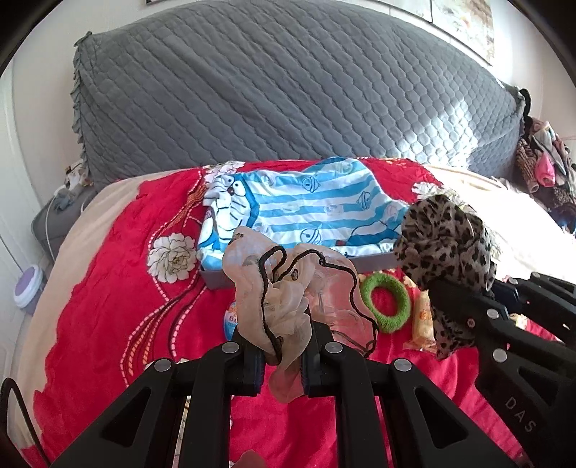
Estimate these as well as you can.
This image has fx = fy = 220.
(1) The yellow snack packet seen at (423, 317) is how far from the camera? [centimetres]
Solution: 21.6 centimetres.
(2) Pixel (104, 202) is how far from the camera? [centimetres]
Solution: 45.6 centimetres.
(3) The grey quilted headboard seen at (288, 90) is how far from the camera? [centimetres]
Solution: 51.6 centimetres.
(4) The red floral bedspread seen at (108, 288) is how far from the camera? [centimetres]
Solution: 25.5 centimetres.
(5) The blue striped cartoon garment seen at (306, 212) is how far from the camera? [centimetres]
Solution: 39.3 centimetres.
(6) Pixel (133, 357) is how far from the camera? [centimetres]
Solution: 19.2 centimetres.
